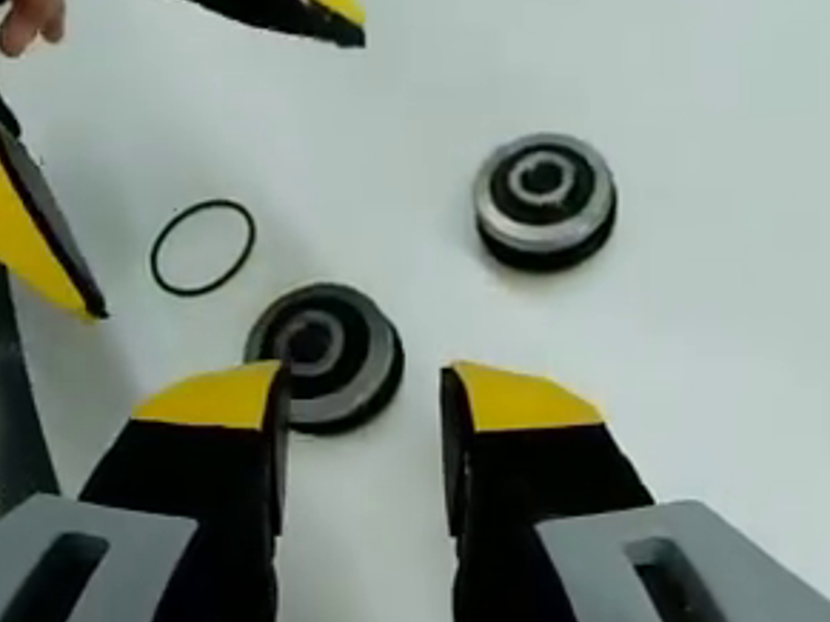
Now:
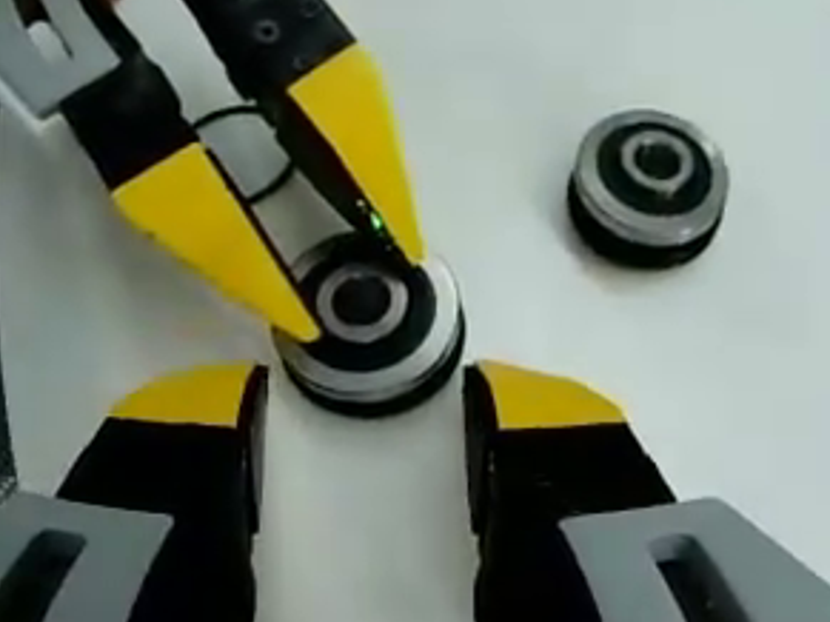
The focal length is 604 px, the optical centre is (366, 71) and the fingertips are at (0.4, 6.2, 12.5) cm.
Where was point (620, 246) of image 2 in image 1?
[524, 257]
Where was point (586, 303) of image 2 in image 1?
[502, 310]
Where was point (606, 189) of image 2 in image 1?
[500, 213]
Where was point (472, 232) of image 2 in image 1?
[394, 267]
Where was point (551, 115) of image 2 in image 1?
[457, 153]
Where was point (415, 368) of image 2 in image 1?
[361, 389]
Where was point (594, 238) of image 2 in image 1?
[501, 253]
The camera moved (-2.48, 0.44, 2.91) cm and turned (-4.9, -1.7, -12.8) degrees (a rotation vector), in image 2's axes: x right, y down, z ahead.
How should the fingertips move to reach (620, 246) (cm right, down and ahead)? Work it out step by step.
Match in image 1: (524, 257)
Lens distortion: too large to triangulate
Estimated depth ≈ 13.1 cm
Right of the camera ≈ 6.1 cm
Down from the camera ≈ 4.2 cm
Offset = (right, down, depth) − fingertips = (6.1, 4.2, 13.1) − (0.4, 6.2, 12.5) = (5.7, -2.0, 0.6) cm
Would the fingertips close on that exact spot? no
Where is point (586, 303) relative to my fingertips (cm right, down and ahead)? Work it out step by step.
Match in image 1: (502, 310)
Lens distortion: too large to triangulate
Estimated depth ≈ 13.1 cm
Right of the camera ≈ 5.3 cm
Down from the camera ≈ 5.6 cm
Offset = (right, down, depth) − fingertips = (5.3, 5.6, 13.1) − (0.4, 6.2, 12.5) = (4.9, -0.6, 0.6) cm
Would the fingertips close on that exact spot? maybe
